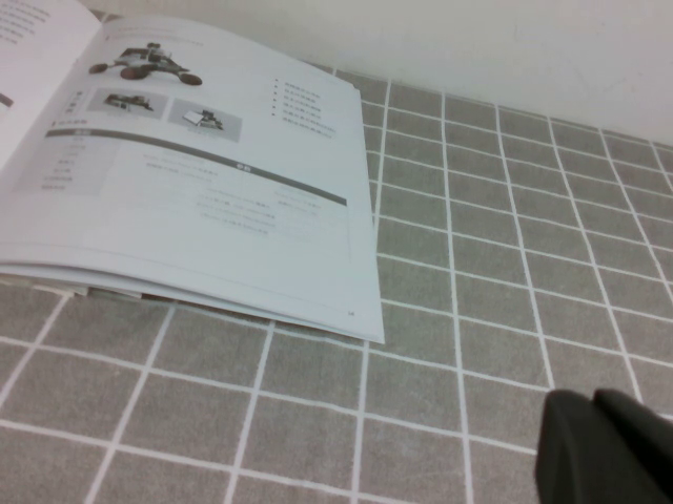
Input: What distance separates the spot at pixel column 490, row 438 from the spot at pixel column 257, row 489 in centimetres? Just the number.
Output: 11.7
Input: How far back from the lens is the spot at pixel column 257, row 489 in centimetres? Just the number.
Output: 26.0
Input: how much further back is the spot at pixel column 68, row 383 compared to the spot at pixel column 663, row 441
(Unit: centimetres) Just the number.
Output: 17.8
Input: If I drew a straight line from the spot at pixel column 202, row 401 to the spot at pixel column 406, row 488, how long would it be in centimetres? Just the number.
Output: 9.7
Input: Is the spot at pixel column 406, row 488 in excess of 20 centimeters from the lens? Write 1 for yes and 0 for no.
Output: 1
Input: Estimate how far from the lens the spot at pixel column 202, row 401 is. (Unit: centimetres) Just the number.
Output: 28.3
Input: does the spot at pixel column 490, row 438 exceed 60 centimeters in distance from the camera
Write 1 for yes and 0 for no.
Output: 0
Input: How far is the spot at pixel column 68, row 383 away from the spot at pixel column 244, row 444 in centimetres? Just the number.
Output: 7.9
